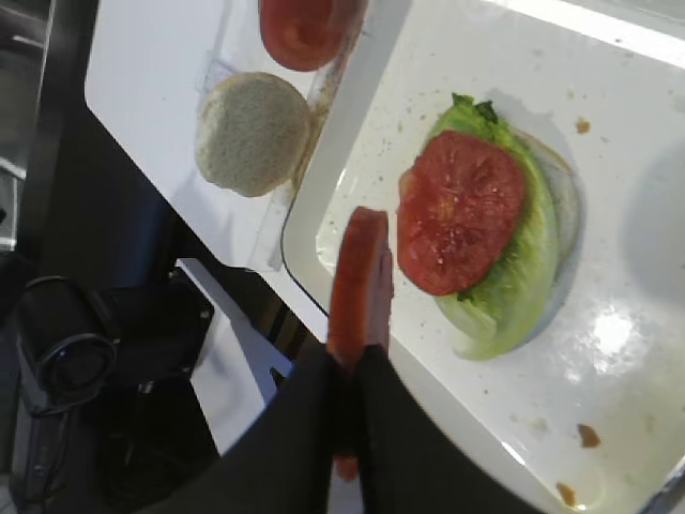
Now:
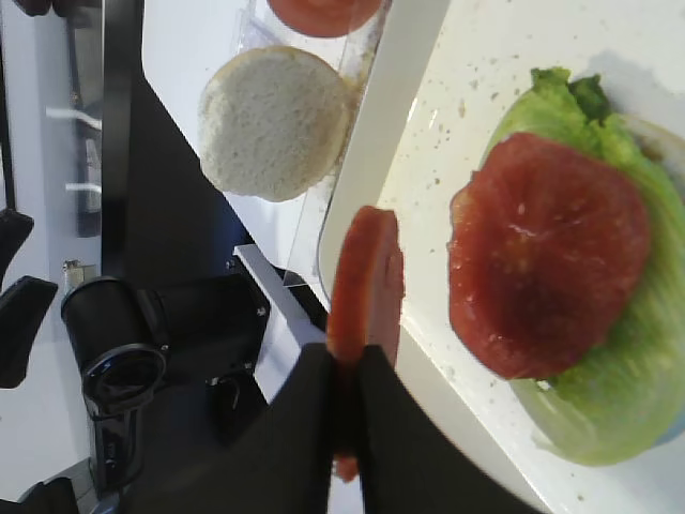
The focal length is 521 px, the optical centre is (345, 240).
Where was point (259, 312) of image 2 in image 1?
[202, 314]
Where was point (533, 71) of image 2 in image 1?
[453, 95]
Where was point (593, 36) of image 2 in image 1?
[487, 79]
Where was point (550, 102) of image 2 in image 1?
[464, 112]
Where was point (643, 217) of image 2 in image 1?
[519, 177]
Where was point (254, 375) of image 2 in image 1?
[191, 380]
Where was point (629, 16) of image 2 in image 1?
[508, 67]
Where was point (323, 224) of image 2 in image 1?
[288, 214]
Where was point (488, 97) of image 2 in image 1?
[418, 118]
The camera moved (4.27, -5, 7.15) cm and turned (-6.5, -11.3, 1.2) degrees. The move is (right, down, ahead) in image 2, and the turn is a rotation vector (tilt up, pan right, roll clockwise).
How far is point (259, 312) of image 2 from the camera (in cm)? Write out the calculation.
In image 1: (202, 314)
Lens distortion: small
With the camera's turn undone = (202, 314) rotated by (6.5, 11.3, -1.2) degrees = (310, 255)
Shift in y = 255 − 312 = -57 px
Pixels from centre = 255 − 240 = 15 px
Depth = (focal length × move down − pixels from centre × move ahead) ÷ shift = (521 × (-5) − 15 × 7.15) ÷ (-57) = (-2605 − 107.25) ÷ (-57) = -2712.25 ÷ (-57) = 47.6 cm
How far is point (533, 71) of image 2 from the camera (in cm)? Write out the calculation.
In image 1: (453, 95)
Lens distortion: small
With the camera's turn undone = (453, 95) rotated by (6.5, 11.3, -1.2) degrees = (569, 13)
Shift in y = 13 − 71 = -58 px
Pixels from centre = 13 − 240 = -227 px
Depth = (focal length × move down − pixels from centre × move ahead) ÷ shift = (521 × (-5) − (-227) × 7.15) ÷ (-58) = (-2605 − (-1623.05)) ÷ (-58) = -981.95 ÷ (-58) = 16.9 cm
